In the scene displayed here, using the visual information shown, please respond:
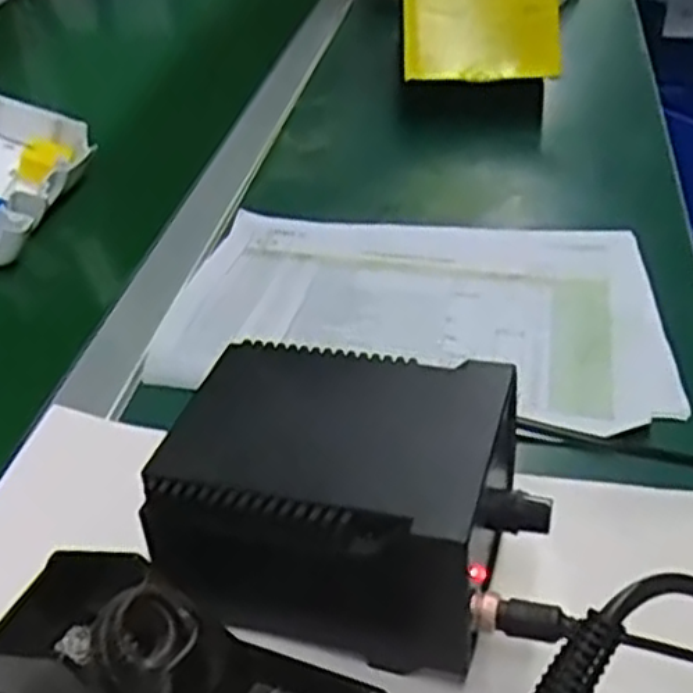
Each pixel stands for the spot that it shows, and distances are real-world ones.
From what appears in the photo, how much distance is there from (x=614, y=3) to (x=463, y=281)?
1.894ft

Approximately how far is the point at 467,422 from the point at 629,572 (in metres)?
0.13

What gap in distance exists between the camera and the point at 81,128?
0.75 m

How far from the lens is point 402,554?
34.6cm

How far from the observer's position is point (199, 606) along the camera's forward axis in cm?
39.2

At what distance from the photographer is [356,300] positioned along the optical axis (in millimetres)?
602

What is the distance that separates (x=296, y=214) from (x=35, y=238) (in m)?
0.20

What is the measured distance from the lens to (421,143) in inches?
30.18

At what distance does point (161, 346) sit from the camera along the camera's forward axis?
21.53 inches

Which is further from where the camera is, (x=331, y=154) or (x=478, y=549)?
(x=331, y=154)

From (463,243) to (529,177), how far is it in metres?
0.15

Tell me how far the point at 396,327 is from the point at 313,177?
0.19 metres

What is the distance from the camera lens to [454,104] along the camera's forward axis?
31.81 inches

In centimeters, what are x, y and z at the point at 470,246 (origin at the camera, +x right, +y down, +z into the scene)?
(8.9, -7.2, 65.5)

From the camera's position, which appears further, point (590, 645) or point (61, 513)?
point (61, 513)

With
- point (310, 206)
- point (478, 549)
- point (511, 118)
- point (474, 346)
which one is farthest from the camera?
point (511, 118)

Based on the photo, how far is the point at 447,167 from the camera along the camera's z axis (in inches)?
29.93

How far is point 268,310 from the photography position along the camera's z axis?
1.906 ft

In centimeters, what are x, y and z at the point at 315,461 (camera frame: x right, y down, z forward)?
(-1.3, 4.8, 37.4)

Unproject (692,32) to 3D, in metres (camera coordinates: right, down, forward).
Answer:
(0.715, -0.648, 1.899)

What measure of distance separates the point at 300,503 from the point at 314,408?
0.191 ft

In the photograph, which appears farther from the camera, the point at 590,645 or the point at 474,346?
the point at 474,346

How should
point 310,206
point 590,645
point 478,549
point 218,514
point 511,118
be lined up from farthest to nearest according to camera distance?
point 511,118 > point 310,206 > point 478,549 > point 218,514 > point 590,645
